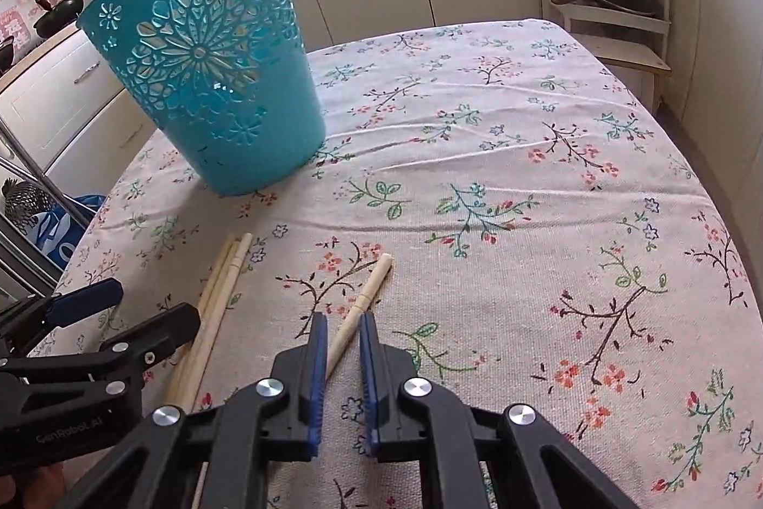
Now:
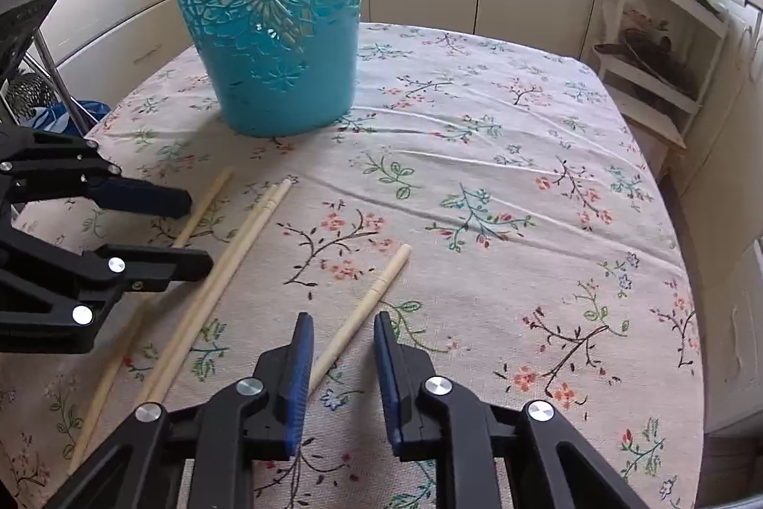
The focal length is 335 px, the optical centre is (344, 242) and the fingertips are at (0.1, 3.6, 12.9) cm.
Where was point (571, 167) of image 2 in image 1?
[561, 129]
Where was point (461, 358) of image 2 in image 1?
[492, 371]
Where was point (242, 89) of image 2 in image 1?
[211, 152]
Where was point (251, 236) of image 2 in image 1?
[253, 297]
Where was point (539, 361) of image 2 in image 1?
[579, 349]
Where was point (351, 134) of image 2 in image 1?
[330, 165]
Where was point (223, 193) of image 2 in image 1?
[218, 261]
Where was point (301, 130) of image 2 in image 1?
[282, 175]
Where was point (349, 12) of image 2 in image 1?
[289, 45]
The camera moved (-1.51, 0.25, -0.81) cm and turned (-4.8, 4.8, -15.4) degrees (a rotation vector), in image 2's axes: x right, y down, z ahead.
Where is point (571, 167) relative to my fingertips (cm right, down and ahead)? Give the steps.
Same point in image 1: (561, 129)
Lens distortion: large, but it mostly cancels out here
Corrected for the turn = (561, 129) rotated by (4.8, -4.8, 15.4) degrees = (553, 161)
Disparity in x = 553 - 571 = -18 px
Pixels from centre = 553 - 344 = 209 px
Depth = (focal length * move right - pixels from centre * move ahead) / disparity = (335 * (-1.51) - 209 * (-0.81)) / (-18) = (-505.85 - (-169.29)) / (-18) = -336.56 / (-18) = 18.7 cm
Right of the camera: about 15.5 cm
Down from the camera: about -5.1 cm
Offset = (right, down, depth) - fingertips = (15.5, -5.1, 18.7) - (0.1, 3.6, 12.9) = (15.4, -8.7, 5.8) cm
Between the fingers? no
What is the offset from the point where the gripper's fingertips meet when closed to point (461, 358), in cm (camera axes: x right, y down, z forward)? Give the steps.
Same point in image 1: (492, 371)
Lens distortion: large, but it mostly cancels out here
Corrected for the turn = (492, 371) rotated by (4.8, -4.8, 15.4) degrees = (423, 366)
Disparity in x = 423 - 461 = -38 px
Pixels from centre = 423 - 344 = 79 px
Depth = (focal length * move right - pixels from centre * move ahead) / disparity = (335 * (-1.51) - 79 * (-0.81)) / (-38) = (-505.85 - (-63.99)) / (-38) = -441.86 / (-38) = 11.6 cm
Right of the camera: about 4.4 cm
Down from the camera: about 4.4 cm
Offset = (right, down, depth) - fingertips = (4.4, 4.4, 11.6) - (0.1, 3.6, 12.9) = (4.3, 0.8, -1.3) cm
Between the fingers? maybe
